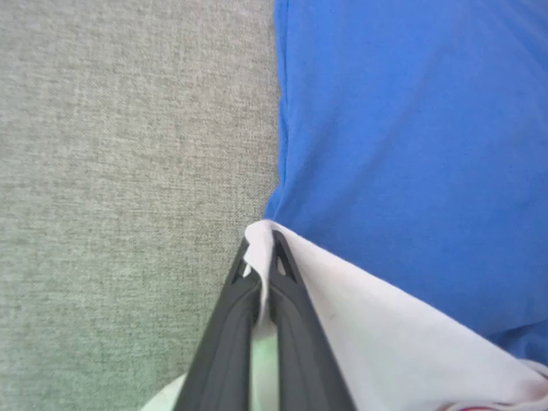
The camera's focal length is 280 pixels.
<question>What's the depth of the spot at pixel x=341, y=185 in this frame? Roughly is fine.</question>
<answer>12 cm.</answer>
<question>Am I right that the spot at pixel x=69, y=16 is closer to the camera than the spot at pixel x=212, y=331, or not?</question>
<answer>no</answer>
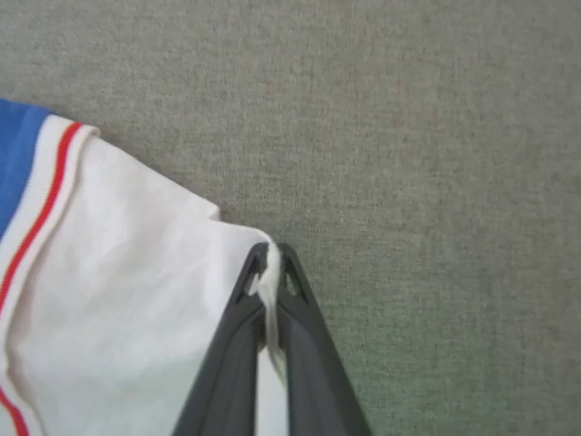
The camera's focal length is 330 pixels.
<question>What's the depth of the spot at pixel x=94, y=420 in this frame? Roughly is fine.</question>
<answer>10 cm.</answer>
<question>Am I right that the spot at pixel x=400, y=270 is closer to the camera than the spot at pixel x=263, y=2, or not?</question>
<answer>yes</answer>
